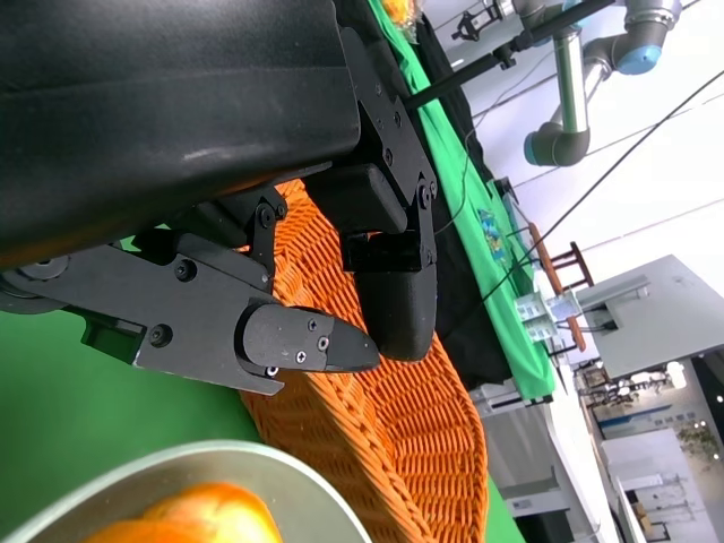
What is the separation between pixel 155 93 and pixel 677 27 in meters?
2.06

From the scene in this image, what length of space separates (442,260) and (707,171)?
1.49m

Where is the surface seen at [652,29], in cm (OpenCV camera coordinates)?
(86.5, -74.1, 133.9)

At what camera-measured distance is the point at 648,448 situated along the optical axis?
5.46m

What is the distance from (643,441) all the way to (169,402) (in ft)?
21.66

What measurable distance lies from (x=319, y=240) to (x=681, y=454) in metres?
6.70

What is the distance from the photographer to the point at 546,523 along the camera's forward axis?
1208mm

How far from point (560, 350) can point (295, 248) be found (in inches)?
34.16

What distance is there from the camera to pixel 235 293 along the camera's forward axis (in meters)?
0.11

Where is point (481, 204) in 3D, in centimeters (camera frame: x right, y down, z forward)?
(25.2, -15.3, 100.2)

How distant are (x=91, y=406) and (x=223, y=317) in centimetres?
14.7

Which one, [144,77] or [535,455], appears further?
[535,455]

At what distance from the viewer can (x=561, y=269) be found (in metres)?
1.19

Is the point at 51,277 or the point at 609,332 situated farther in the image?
the point at 609,332

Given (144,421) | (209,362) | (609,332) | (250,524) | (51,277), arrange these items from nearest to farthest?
1. (51,277)
2. (209,362)
3. (250,524)
4. (144,421)
5. (609,332)

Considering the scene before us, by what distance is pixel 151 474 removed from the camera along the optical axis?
0.426ft

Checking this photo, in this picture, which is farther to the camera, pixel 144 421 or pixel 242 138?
pixel 144 421

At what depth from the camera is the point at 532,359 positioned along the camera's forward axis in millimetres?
910

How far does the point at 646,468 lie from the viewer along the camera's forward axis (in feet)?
18.16

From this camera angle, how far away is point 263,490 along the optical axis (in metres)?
0.18

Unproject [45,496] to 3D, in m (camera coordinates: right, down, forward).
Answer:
(-0.132, 0.091, 0.179)

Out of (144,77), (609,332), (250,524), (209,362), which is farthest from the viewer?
(609,332)

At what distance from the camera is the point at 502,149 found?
1.85 m
